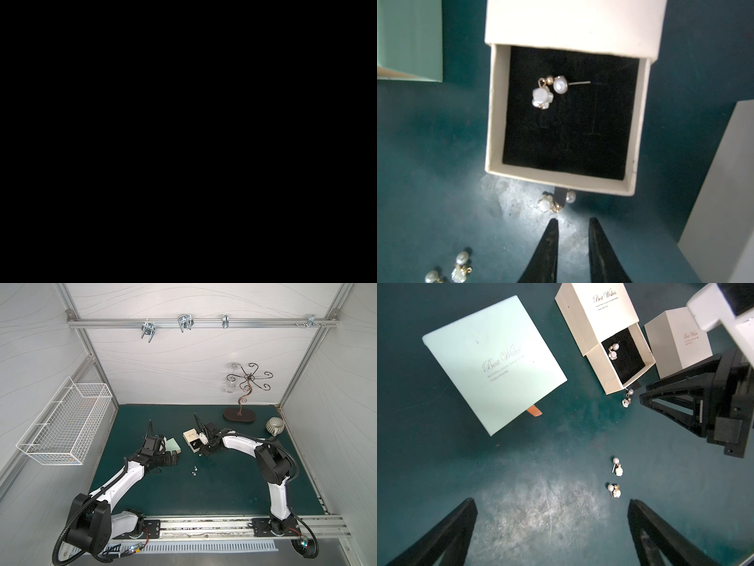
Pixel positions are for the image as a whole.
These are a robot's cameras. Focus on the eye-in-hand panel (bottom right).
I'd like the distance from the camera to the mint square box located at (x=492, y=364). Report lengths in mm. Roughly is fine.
130 mm
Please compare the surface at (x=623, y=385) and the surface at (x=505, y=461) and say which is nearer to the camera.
the surface at (x=505, y=461)
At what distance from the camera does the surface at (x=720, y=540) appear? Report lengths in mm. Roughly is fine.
323 mm
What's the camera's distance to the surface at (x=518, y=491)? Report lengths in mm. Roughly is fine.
169 mm
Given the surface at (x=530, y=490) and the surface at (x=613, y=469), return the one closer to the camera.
the surface at (x=530, y=490)
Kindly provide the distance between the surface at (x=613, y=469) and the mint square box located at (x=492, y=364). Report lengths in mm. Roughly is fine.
191 mm
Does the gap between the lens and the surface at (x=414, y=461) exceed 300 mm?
nope
